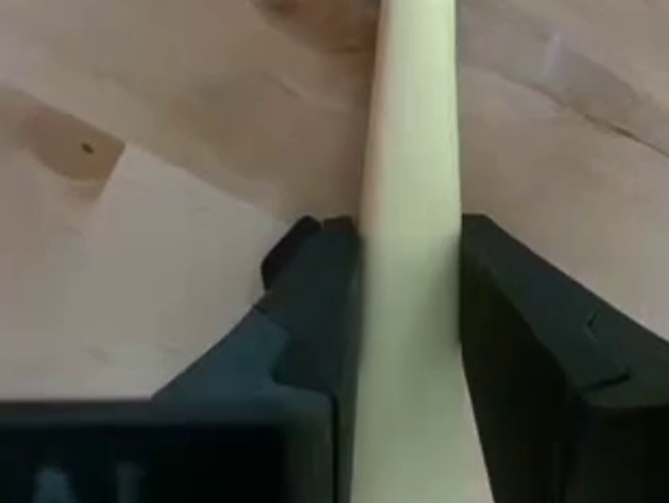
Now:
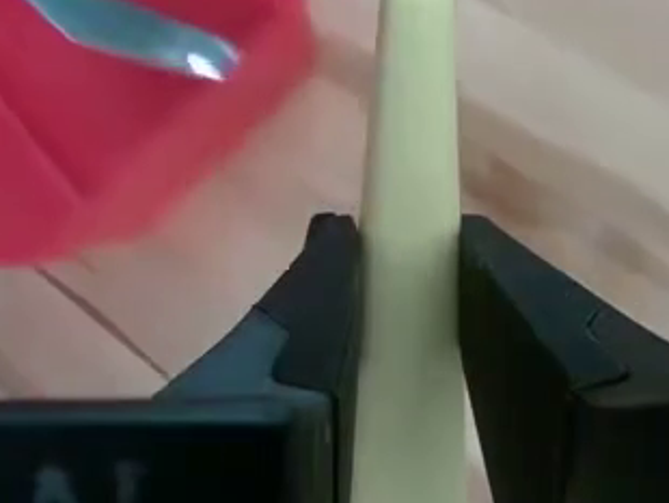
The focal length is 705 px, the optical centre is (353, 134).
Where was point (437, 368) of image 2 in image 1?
moved
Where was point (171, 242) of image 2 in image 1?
out of view
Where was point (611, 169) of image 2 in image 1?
out of view
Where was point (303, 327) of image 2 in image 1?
on the gripper
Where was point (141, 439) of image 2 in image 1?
on the gripper
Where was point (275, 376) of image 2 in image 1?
on the gripper
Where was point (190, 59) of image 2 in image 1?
out of view
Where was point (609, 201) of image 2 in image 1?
out of view
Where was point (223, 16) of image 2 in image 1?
out of view
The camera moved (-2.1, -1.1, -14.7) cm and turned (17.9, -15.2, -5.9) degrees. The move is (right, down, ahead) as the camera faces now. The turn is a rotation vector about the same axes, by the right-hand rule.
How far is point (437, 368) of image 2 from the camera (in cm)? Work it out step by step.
Match in image 1: it moved, so can't triangulate
Depth ≈ 10.1 cm
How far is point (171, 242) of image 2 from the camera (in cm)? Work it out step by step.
Match in image 1: out of view, so can't triangulate
Depth ≈ 25.7 cm
